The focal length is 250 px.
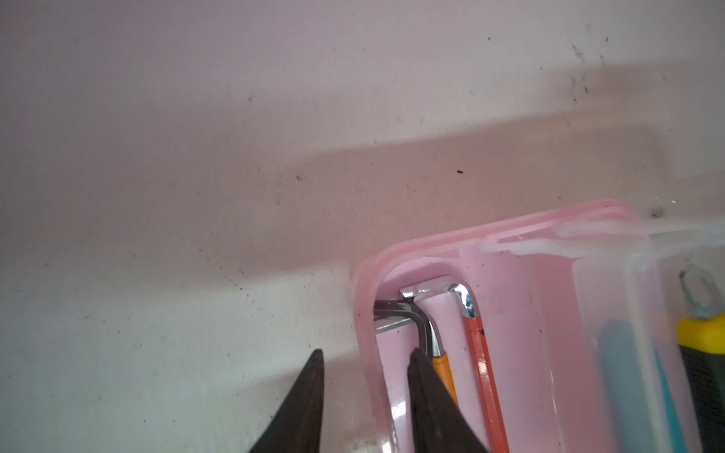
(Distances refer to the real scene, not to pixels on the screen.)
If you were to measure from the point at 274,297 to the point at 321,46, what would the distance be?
6.28 inches

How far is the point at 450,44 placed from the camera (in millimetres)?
195

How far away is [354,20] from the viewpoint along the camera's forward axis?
18.1 centimetres

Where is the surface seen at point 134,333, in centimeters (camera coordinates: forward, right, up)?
(14.0, -12.8, -5.8)

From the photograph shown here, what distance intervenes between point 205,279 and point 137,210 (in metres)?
0.05

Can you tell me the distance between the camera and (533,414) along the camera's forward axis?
7.40 inches

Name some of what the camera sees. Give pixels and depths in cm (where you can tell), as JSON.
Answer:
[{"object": "pink box", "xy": [363, 306]}, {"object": "black hex key", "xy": [400, 313], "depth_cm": 16.6}]

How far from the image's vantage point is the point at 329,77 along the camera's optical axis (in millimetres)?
173

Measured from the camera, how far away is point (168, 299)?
0.14 metres

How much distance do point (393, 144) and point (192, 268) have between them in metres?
0.15

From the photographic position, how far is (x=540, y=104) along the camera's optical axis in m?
0.21

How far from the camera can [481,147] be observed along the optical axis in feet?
0.64

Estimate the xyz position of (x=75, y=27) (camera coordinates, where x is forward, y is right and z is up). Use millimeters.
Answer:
(145, -167, 104)

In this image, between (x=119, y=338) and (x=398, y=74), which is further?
(x=398, y=74)

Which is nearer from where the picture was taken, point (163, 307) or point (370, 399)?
point (163, 307)

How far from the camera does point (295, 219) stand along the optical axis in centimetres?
16.2

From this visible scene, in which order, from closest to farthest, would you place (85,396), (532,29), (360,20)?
(85,396), (360,20), (532,29)

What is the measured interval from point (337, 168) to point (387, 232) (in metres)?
0.05
